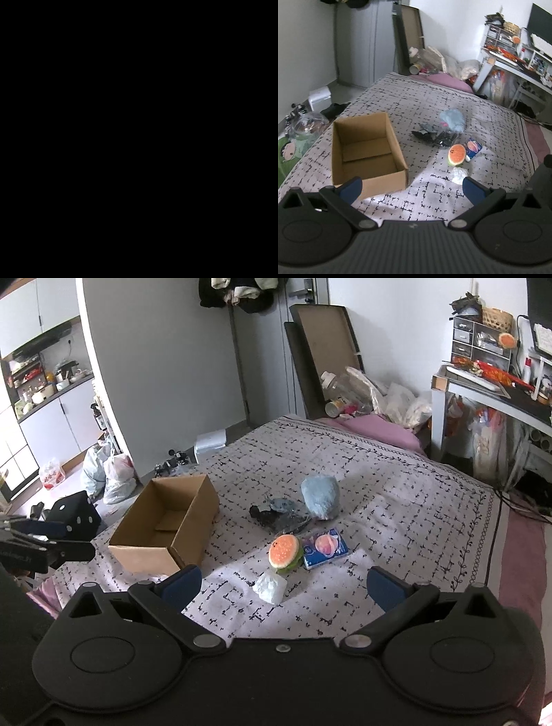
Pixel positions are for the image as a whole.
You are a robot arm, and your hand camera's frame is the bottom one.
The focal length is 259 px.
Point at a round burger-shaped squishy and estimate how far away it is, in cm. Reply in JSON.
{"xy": [284, 552], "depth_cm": 40.0}
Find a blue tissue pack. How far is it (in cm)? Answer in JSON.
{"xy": [325, 549], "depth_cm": 41.0}
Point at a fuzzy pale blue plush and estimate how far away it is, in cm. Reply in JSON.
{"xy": [320, 498], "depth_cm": 46.4}
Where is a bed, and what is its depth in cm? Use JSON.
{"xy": [396, 492], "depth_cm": 52.7}
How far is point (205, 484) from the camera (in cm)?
49.1
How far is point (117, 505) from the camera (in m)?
1.375
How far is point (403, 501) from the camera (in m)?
0.507
